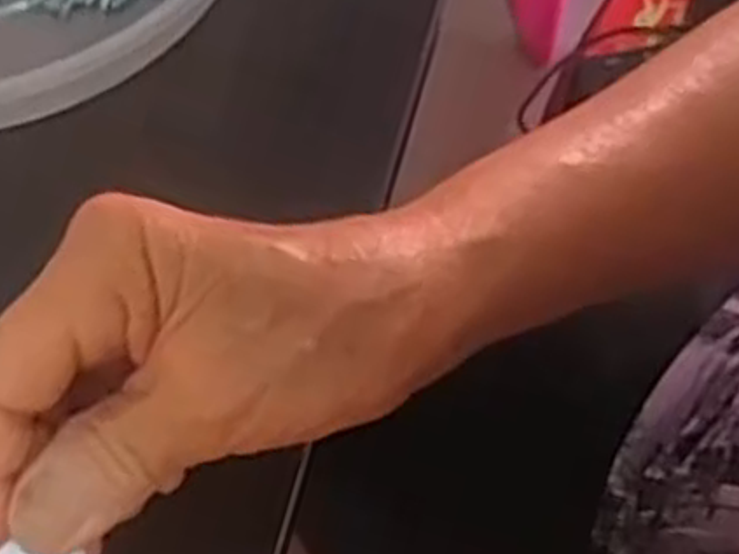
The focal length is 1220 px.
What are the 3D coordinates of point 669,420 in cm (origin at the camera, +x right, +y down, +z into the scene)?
(12.0, 5.7, 50.0)

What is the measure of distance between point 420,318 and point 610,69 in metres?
0.521

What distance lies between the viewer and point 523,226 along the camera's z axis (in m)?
0.289

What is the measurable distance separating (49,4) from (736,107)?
0.757 feet

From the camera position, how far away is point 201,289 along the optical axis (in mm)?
256

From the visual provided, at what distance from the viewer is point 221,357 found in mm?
252

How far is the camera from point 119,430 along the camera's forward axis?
262mm

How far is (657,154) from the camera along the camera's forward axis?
314 mm

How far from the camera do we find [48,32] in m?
0.413

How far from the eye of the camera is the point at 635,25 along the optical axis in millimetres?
820

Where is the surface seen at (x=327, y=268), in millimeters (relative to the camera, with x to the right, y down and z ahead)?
(-9, -2, 263)

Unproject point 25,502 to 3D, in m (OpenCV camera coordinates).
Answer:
(-0.075, 0.049, 0.262)

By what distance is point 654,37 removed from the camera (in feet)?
2.603

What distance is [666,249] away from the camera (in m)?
0.333

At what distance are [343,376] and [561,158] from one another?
0.277 feet
